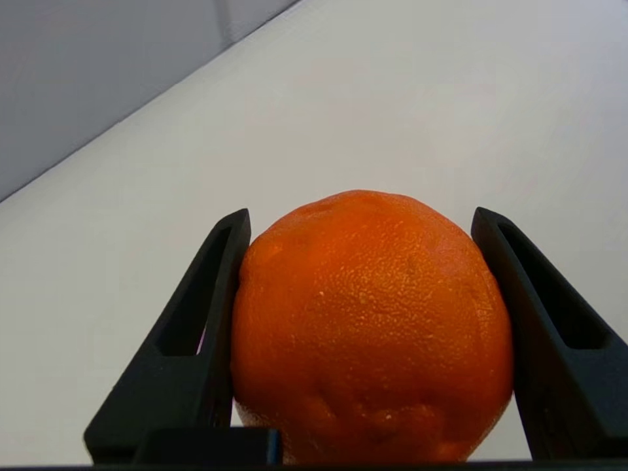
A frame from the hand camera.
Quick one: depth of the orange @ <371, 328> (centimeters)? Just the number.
8
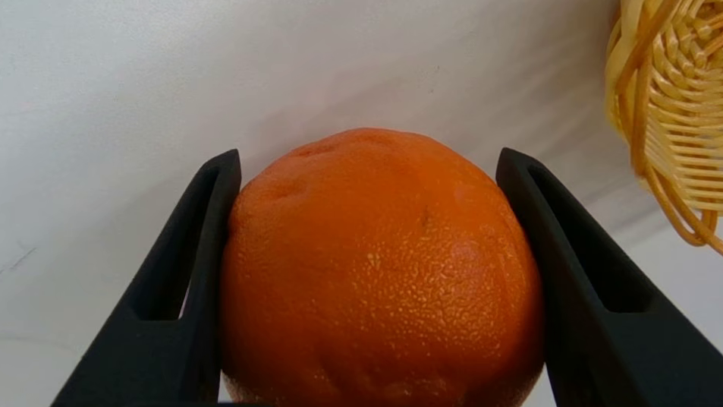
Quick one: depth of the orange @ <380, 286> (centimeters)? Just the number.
8
